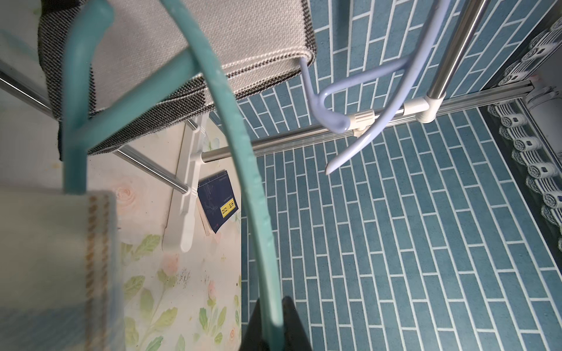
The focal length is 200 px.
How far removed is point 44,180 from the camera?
0.764 feet

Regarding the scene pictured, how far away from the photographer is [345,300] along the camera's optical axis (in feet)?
1.90

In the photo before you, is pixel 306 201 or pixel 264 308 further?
pixel 306 201

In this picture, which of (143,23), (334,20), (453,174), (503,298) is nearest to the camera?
(143,23)

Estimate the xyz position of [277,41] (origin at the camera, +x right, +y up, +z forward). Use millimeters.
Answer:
(2, 86, 123)

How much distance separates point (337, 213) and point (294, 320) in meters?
0.62

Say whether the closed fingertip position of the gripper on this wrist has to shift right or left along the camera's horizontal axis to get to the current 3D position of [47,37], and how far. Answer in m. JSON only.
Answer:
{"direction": "left", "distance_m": 0.171}

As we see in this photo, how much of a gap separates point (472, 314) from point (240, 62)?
2.369 feet

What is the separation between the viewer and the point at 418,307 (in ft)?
1.70

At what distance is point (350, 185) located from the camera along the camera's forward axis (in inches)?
26.39

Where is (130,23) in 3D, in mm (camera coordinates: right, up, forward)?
(-104, 112, 142)

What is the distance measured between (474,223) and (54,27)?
83.0cm

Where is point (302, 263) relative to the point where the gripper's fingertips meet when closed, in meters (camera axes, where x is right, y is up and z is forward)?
(0.092, -0.185, 0.556)

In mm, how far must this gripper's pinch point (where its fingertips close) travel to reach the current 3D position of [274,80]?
133

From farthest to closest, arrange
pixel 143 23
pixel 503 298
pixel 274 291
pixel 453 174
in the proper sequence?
pixel 453 174, pixel 503 298, pixel 143 23, pixel 274 291

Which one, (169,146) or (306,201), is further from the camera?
(306,201)

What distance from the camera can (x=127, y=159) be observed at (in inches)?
12.25

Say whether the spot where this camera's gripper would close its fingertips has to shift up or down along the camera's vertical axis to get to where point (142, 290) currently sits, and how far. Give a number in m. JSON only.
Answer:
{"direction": "down", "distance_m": 0.110}

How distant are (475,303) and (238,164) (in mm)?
718

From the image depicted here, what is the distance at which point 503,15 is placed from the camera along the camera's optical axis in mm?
417

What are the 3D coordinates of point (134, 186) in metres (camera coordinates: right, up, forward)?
(-0.242, 0.003, 0.340)

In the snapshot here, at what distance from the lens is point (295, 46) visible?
0.12 metres

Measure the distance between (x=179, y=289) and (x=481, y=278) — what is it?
0.72 metres

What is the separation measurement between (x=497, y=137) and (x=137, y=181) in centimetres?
92.9

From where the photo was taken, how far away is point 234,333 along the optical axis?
58.5 centimetres

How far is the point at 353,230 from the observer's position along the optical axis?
0.63 metres

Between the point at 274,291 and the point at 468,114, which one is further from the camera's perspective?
the point at 468,114
